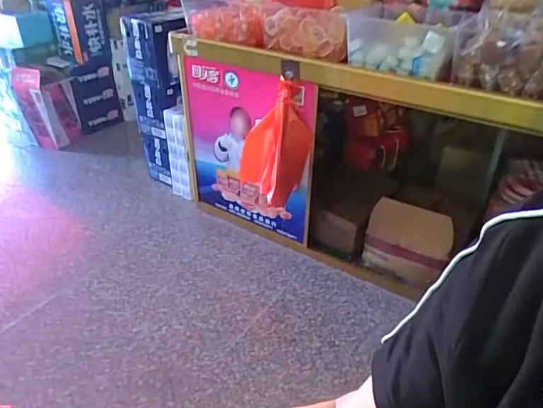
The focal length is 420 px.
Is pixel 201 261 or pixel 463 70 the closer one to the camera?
pixel 463 70

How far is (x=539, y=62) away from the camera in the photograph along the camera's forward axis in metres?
1.067

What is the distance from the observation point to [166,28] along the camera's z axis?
6.193 ft

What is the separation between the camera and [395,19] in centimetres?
144.9

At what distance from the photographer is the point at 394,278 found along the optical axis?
1.583 m

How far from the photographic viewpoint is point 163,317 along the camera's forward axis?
4.538 ft

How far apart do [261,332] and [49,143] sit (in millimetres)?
2003

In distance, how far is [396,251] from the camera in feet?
4.902

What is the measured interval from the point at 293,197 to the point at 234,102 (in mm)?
416

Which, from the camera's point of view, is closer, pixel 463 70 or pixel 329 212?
pixel 463 70

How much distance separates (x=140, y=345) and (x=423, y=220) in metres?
1.017

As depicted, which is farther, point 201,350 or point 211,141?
point 211,141

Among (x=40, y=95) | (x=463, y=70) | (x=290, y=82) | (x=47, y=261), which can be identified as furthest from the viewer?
(x=40, y=95)

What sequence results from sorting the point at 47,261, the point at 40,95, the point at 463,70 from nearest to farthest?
1. the point at 463,70
2. the point at 47,261
3. the point at 40,95

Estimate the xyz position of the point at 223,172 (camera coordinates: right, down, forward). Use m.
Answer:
(-0.203, -0.132, 1.781)

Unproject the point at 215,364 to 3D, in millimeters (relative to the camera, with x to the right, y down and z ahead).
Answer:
(-164, 470, 1234)

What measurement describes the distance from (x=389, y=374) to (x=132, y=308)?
127.3 cm

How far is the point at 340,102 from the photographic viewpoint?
82.61 inches

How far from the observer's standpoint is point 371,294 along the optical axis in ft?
4.971

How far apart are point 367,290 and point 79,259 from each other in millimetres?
1098

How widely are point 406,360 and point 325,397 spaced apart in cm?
97.4

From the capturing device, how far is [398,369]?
0.963 feet

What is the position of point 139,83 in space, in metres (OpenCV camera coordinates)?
(-0.598, -0.544, 1.924)
